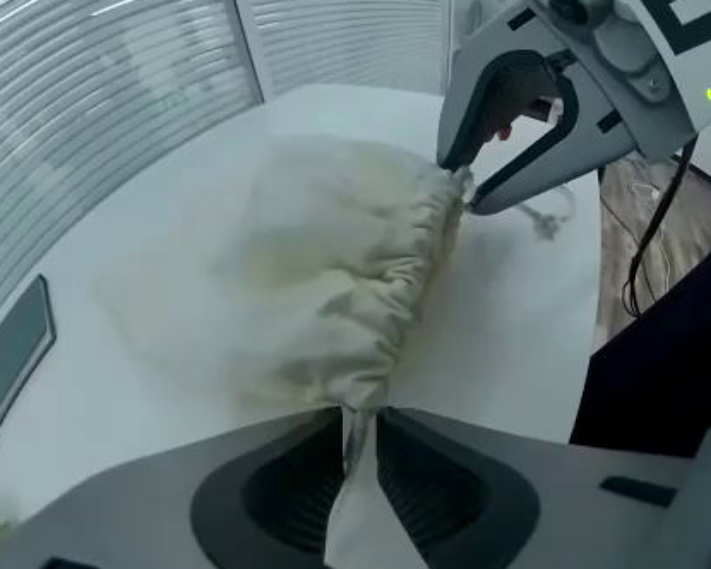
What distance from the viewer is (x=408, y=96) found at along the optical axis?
41.1 centimetres

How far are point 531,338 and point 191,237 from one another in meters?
0.287

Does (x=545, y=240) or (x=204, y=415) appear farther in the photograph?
(x=545, y=240)

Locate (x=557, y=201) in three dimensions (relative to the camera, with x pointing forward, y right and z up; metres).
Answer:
(0.206, 0.197, 0.080)

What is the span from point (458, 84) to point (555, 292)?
0.149 metres

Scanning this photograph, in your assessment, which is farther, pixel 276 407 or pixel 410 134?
pixel 410 134

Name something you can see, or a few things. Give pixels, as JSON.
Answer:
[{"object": "bag", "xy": [309, 268]}]

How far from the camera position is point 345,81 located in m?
0.629

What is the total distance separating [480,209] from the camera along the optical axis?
0.489 ft

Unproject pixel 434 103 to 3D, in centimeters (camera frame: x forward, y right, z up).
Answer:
(37.9, 13.6, 31.3)

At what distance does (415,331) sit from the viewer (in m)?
0.148

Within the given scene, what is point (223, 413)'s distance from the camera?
0.127 meters

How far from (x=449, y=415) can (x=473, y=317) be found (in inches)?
2.39

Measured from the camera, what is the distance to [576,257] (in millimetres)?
166

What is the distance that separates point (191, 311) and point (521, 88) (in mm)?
264

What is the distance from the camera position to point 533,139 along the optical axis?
284 mm

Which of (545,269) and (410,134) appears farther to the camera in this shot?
(410,134)

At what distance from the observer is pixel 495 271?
0.167 m
